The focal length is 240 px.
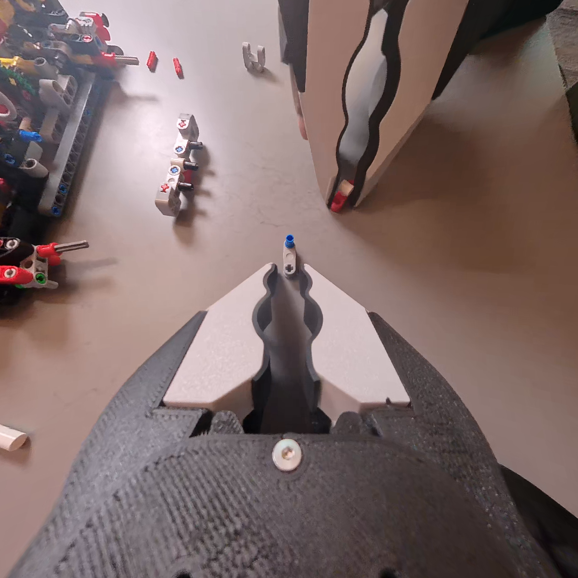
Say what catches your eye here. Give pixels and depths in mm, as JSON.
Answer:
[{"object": "plain beige tabletop", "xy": [438, 281], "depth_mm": 158}, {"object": "short grey liftarm", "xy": [290, 261], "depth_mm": 148}]

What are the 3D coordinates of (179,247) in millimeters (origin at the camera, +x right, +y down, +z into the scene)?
(-71, -27, 158)

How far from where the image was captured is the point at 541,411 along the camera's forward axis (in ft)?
0.453

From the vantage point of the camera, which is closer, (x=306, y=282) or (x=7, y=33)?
(x=306, y=282)

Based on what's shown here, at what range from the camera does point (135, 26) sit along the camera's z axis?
20.9cm

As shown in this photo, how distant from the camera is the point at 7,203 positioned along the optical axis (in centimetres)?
14.4

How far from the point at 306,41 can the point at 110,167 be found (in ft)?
0.495

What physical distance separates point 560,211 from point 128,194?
1.005ft

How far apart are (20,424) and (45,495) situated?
38mm

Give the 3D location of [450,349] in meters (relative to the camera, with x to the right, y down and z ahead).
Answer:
(0.097, 0.037, 0.146)

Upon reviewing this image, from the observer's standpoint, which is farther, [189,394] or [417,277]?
[417,277]

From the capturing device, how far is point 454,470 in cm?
5.1

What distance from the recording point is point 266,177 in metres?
0.175

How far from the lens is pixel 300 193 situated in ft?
0.564

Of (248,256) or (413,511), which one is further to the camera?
(248,256)

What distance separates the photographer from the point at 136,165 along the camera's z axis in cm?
17.3

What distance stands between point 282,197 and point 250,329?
0.378ft

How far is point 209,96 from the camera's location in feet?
0.630
